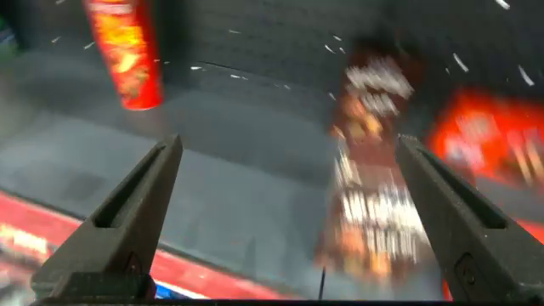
Q: Roughly how far is the spot at (446,192) from the spot at (363,225) in the actual scene?
A: Straight line: 5.7 inches.
Q: how far apart the spot at (317,172) and the spot at (182,233)
A: It comes to 7.4 inches.
Q: Is the spot at (182,233) in excess of 30 inches from the lens? (Y/N)
A: N
